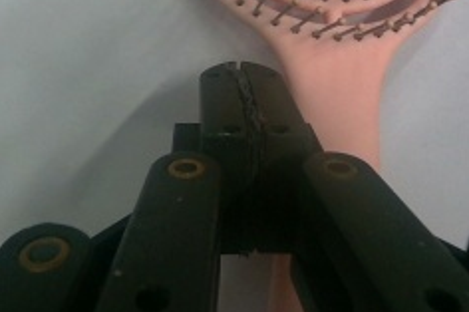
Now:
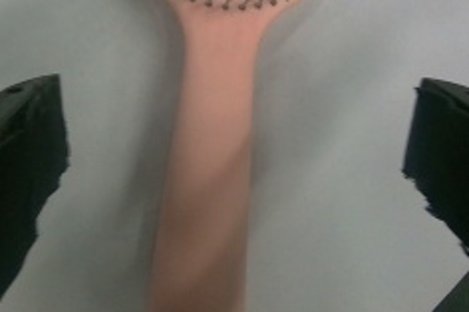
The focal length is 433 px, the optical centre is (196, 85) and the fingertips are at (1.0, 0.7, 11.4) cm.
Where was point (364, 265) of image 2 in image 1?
out of view
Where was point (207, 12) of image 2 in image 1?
[315, 45]
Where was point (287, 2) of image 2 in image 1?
[411, 28]
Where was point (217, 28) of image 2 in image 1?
[330, 64]
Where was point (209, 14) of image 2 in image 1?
[318, 47]
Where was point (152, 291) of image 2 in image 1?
out of view
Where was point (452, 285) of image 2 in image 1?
out of view
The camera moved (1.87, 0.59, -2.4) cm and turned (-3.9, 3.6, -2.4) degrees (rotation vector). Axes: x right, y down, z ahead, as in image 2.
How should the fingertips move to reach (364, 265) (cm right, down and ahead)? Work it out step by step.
In image 1: out of view, so can't triangulate
Estimated depth ≈ 14.8 cm
Right of the camera = (x - centre x) · depth / focal length = (364 - 196) · 14.8 / 433 = 5.7 cm
Down from the camera = (y - centre y) · depth / focal length = (265 - 85) · 14.8 / 433 = 6.2 cm
Offset = (right, down, depth) - fingertips = (5.7, 6.2, 14.8) - (1.0, 0.7, 11.4) = (4.7, 5.5, 3.4) cm
Would the fingertips close on that exact spot? no
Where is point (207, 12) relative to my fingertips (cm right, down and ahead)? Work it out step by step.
In image 1: (315, 45)
Lens distortion: small
Without the rotation = (315, 45) rotated by (3.9, -3.6, 2.4) degrees = (289, 20)
Shift in x = 289 - 207 = 82 px
Pixels from centre = 289 - 196 = 93 px
Depth = (focal length · move right - pixels from centre · move ahead) / shift = (433 · 1.87 - 93 · (-2.4)) / 82 = (809.71 - (-223.2)) / 82 = 1032.91 / 82 = 12.6 cm
Right of the camera = (x - centre x) · depth / focal length = (207 - 196) · 12.6 / 433 = 0.3 cm
Down from the camera = (y - centre y) · depth / focal length = (12 - 85) · 12.6 / 433 = -2.1 cm
Offset = (right, down, depth) - fingertips = (0.3, -2.1, 12.6) - (1.0, 0.7, 11.4) = (-0.7, -2.8, 1.2) cm
Would the fingertips close on that exact spot? no
